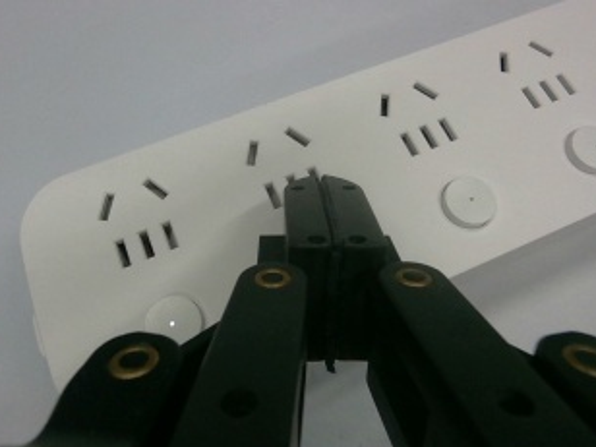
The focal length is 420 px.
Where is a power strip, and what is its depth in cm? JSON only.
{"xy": [502, 132], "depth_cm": 12.4}
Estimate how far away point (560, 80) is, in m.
0.130
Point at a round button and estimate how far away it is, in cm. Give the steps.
Location: (469, 198)
Endpoints: (442, 202), (494, 202)
Span in pixels = 494 − 442 = 52 px
True span ≈ 1.5 cm
Distance from the camera = focal length × true span ÷ span in pixels = 420 × 1.5 ÷ 52 = 12.1 cm
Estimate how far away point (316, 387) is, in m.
0.129
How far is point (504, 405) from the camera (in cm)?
5.1
